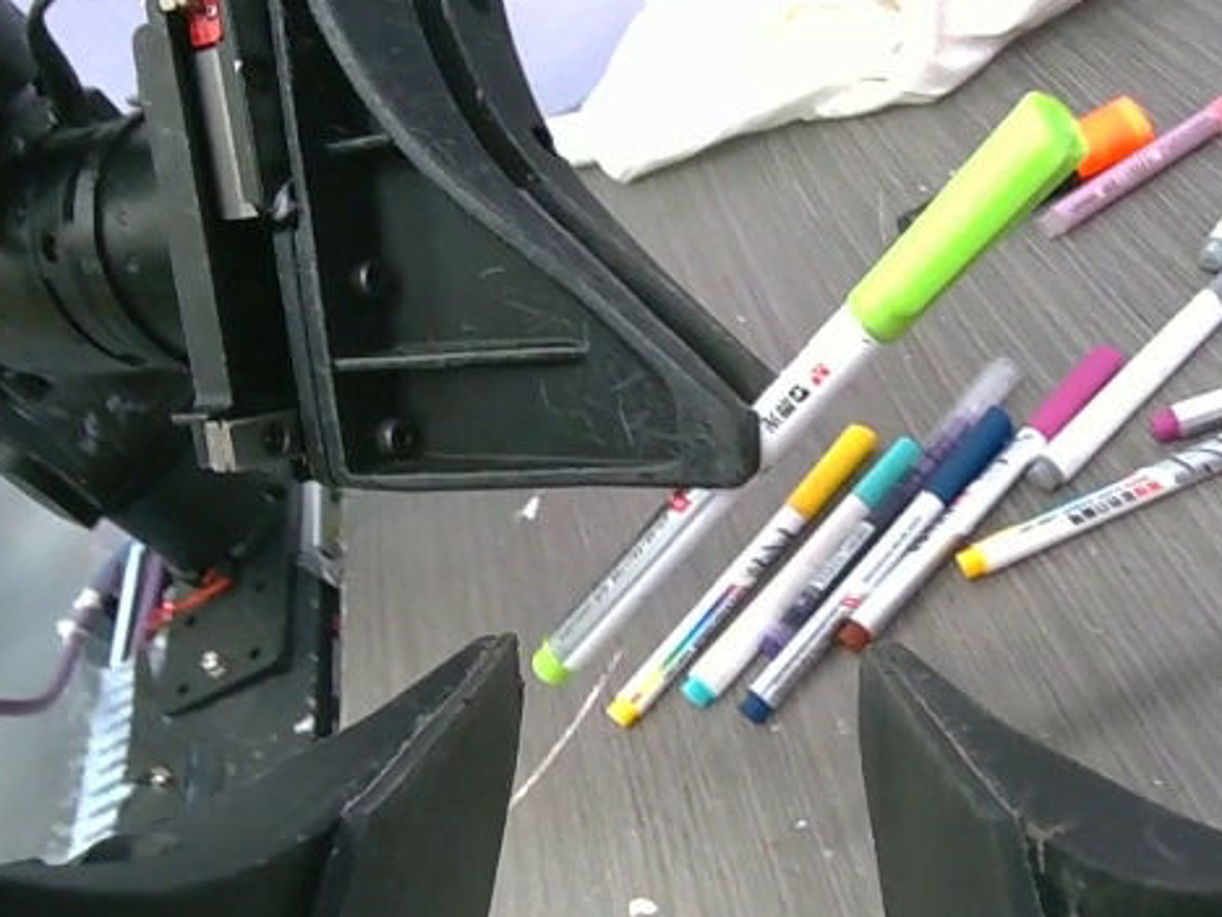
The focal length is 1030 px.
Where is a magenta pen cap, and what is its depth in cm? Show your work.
Pixel: (1100, 361)
Endpoints: (1037, 429), (1116, 349)
Size in pixels = sqrt((1116 - 1037)**2 + (429 - 349)**2) = 112 px
Actual size ~ 4.1 cm
Distance = focal length * actual size / size in pixels = 1030 * 4.1 / 112 = 37.7 cm
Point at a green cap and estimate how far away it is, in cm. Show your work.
Pixel: (1037, 144)
Endpoints: (862, 320), (1069, 113)
Size in pixels = sqrt((1069 - 862)**2 + (320 - 113)**2) = 293 px
Actual size ~ 4.1 cm
Distance = focal length * actual size / size in pixels = 1030 * 4.1 / 293 = 14.4 cm
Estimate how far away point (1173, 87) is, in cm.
43.6
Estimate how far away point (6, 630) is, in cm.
57.0
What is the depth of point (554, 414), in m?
0.187
